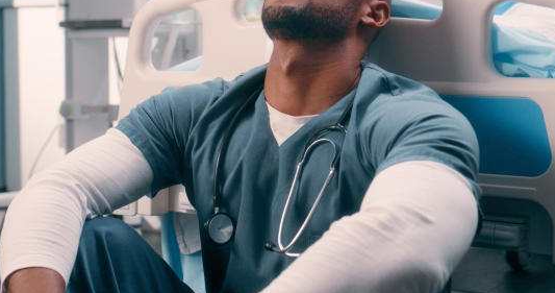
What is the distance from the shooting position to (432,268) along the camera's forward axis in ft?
3.28

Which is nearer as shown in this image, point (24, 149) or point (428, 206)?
point (428, 206)

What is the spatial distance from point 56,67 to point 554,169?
2727 millimetres

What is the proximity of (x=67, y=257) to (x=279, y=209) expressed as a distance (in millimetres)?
300

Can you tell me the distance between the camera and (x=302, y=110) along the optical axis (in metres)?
1.36

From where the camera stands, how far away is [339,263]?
0.97m

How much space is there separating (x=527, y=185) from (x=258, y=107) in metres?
0.43

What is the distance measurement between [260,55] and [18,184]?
239cm

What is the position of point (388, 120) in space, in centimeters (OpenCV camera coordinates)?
(15, -3, 118)

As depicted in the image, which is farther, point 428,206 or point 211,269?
point 211,269

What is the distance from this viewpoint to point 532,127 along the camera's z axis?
1.42 metres

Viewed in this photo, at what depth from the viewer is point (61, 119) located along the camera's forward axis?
138 inches

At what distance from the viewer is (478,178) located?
1452mm

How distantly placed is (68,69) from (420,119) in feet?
6.86

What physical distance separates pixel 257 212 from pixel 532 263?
194 centimetres

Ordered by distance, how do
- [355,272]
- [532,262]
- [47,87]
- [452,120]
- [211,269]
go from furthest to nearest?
[47,87] → [532,262] → [211,269] → [452,120] → [355,272]

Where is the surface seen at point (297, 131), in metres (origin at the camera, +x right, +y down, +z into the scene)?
(0.03, -0.02, 1.31)

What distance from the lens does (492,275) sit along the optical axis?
2834mm

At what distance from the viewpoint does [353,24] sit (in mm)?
1389

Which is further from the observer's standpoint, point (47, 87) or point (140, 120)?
point (47, 87)

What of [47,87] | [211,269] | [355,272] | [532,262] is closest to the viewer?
[355,272]

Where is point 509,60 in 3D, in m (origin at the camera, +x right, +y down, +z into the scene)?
(0.40, -0.15, 1.55)

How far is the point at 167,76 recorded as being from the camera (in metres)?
1.79
